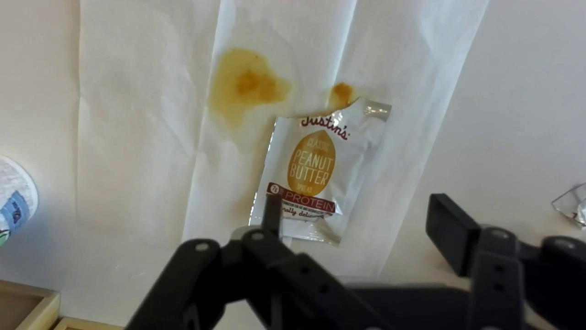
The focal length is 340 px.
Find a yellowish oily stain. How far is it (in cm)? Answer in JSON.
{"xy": [249, 86], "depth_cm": 22.6}
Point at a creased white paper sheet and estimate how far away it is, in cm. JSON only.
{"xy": [167, 173], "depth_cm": 24.6}
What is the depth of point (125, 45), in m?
0.215
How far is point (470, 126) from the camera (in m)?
0.241
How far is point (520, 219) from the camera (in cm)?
26.9
